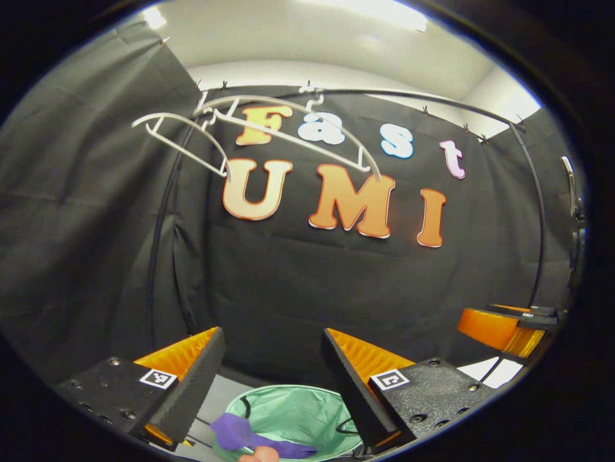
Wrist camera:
The distance from the camera to the spot at pixel <350, 289> comes out to 78 cm.
From the lens, the spot at pixel <381, 309> is about 77 cm away.
The spot at pixel <373, 141> is at a depth of 88 cm.
Along the camera's viewing axis, the spot at pixel <330, 285> is 78 cm out.
